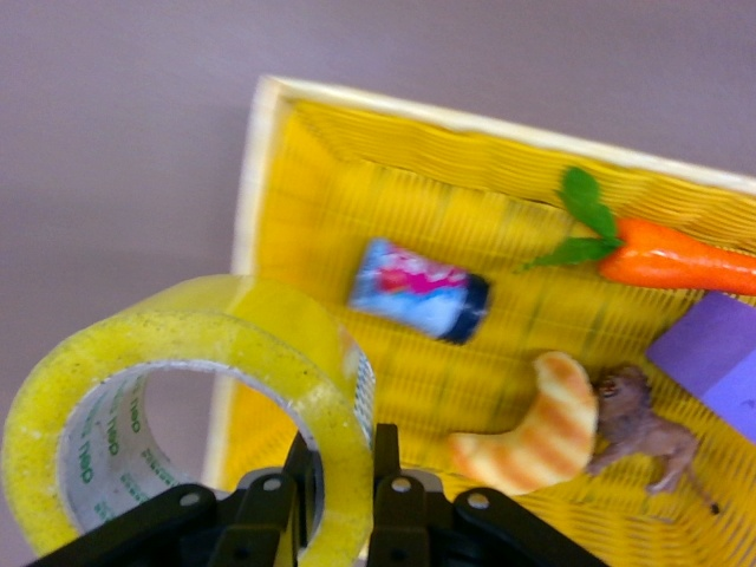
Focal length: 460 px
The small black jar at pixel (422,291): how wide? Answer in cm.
4.1cm
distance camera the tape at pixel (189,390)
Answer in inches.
13.9in
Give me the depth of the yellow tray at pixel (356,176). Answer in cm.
29.8cm
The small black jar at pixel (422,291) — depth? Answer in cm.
26.8cm
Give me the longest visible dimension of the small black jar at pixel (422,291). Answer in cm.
7.9cm
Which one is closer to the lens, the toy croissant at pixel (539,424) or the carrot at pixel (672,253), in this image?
the carrot
